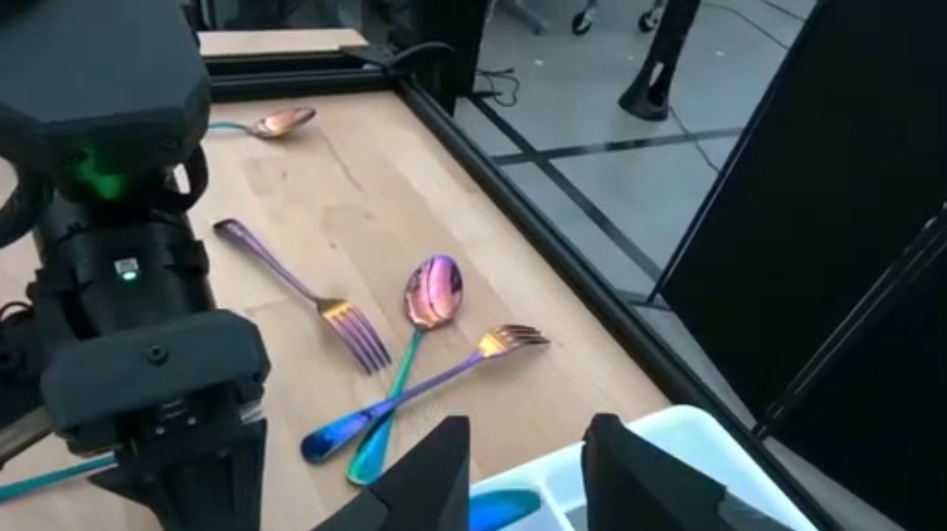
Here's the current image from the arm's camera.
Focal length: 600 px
Input: Would a gripper starting at the left edge of the image have more or less risk of hitting the purple handle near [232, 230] than one at the right edge?
(a) less (b) more
Output: (b) more
Input: Shifting my gaze from the purple handle to the silverware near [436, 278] in this shot, do my eyes move left or right?
(a) left (b) right
Output: (b) right
